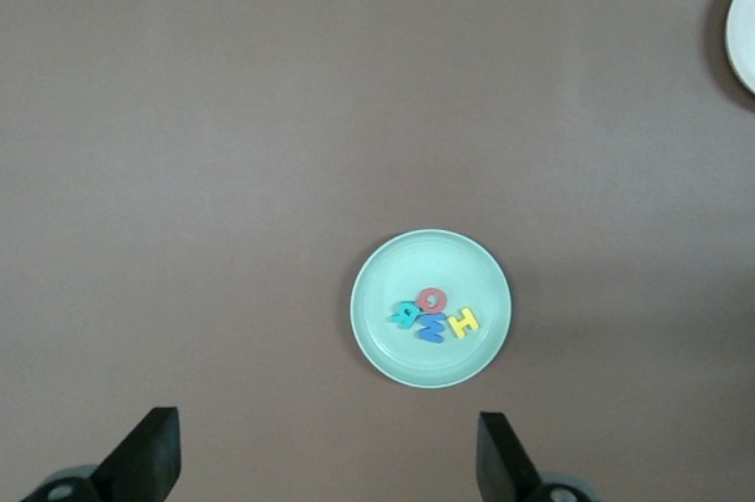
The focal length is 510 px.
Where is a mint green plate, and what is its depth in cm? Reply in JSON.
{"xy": [423, 259], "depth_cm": 64.6}
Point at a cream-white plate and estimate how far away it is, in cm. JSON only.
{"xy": [751, 18], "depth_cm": 62.0}
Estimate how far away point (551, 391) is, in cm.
65.9
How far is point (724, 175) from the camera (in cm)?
64.2
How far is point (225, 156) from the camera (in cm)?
64.5
